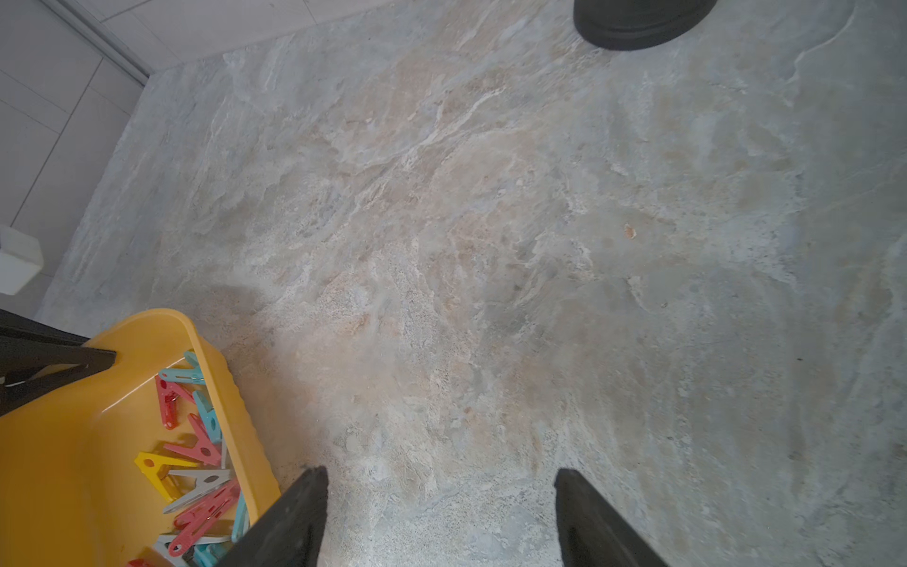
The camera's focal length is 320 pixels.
If arms enter from the left and right edges of the photo and the nearer arm always does the grasp, should the left arm take the laid-out red clothespin at (196, 520)?
A. yes
B. no
A
In the picture, is moving to the yellow clothespin at (152, 463) from the centre a move towards or away from the right edge?
A. away from
B. towards
A
